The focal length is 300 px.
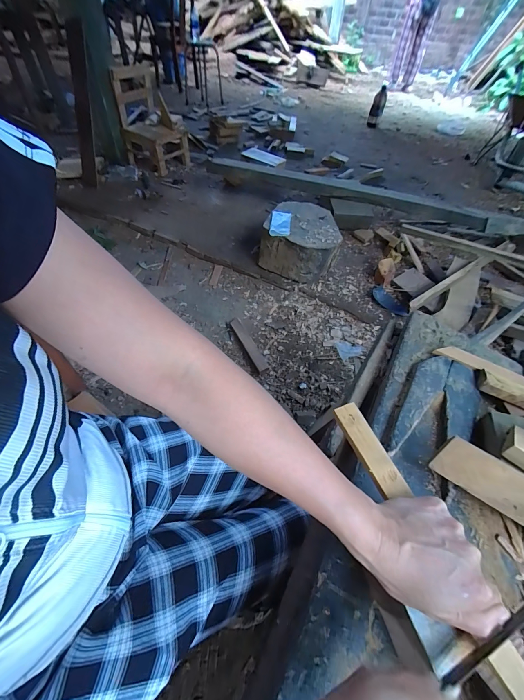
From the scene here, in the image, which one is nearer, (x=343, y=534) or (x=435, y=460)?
(x=343, y=534)

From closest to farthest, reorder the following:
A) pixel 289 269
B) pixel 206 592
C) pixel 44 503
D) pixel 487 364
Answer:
pixel 44 503 < pixel 206 592 < pixel 487 364 < pixel 289 269

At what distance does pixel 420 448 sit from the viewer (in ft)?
1.384

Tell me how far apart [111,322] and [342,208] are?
1.934 m

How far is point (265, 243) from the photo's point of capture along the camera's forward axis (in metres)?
1.434

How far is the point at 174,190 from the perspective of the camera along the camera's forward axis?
6.566 feet

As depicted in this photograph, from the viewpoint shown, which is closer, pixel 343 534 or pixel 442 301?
pixel 343 534

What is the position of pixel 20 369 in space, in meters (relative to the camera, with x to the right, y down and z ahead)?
(-0.135, 0.011, 0.168)

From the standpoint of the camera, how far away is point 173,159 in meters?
2.204

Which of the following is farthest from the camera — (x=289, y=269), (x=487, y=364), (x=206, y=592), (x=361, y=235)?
(x=361, y=235)

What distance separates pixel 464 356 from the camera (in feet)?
1.661

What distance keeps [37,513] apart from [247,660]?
2.772 feet

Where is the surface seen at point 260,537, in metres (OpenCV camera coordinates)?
(-0.002, 0.278, 0.447)

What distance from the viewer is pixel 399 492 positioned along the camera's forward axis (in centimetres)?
30.6

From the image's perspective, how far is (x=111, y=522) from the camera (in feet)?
1.080

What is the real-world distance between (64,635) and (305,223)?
4.994 ft

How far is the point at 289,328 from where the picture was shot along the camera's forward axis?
53.46 inches

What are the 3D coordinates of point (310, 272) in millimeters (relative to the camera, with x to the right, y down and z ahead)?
(233, -375, 1455)

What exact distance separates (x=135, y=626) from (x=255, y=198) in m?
2.161

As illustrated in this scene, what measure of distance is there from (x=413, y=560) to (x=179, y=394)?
0.236m

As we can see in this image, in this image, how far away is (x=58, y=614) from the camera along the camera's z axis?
0.278 metres

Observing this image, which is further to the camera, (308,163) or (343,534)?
(308,163)

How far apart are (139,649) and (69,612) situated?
9.3 centimetres
